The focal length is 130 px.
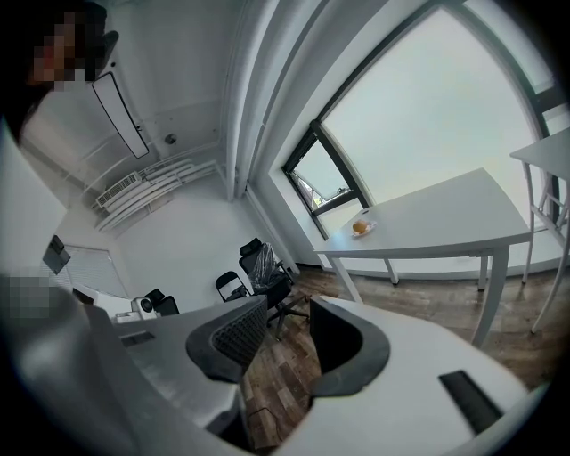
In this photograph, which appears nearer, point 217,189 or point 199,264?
point 199,264

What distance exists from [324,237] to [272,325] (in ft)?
4.782

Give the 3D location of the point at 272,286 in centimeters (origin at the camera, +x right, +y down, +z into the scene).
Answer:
(-17.4, 72.8, 152.4)

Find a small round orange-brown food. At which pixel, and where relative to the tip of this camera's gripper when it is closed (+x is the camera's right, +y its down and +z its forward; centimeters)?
(358, 227), offset (35.8, -4.3, 50.8)

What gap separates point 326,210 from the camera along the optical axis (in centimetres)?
179.4

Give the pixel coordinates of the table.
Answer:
[445, 218]

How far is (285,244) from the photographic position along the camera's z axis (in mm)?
2601

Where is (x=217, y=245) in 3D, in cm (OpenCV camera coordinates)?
(-132.1, 38.1, 240.6)

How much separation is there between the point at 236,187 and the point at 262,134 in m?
1.253

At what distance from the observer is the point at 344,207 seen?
5.191ft

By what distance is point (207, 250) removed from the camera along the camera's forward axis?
231.7 centimetres

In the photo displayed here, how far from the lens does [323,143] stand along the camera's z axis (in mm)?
1280

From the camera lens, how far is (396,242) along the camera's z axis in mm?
386

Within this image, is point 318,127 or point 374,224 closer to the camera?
point 374,224

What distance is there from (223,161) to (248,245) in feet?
6.219

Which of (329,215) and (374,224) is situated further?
(329,215)

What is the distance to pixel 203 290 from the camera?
2.139 m

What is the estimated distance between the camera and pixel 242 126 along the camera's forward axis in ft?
3.902

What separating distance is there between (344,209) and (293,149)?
104.2cm
